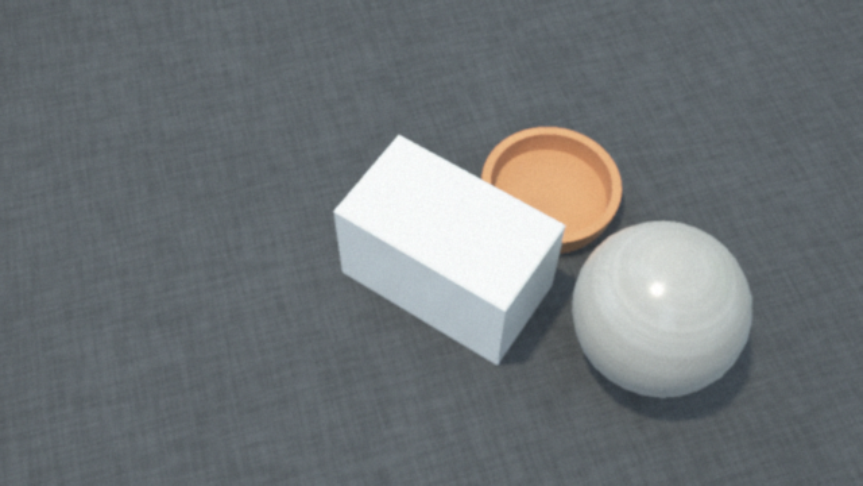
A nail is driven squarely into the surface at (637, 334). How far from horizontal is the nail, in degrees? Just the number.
40
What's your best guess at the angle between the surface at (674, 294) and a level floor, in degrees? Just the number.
22
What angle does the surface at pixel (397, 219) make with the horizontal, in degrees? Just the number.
0
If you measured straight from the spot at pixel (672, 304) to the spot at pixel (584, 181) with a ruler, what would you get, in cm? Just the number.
11.2
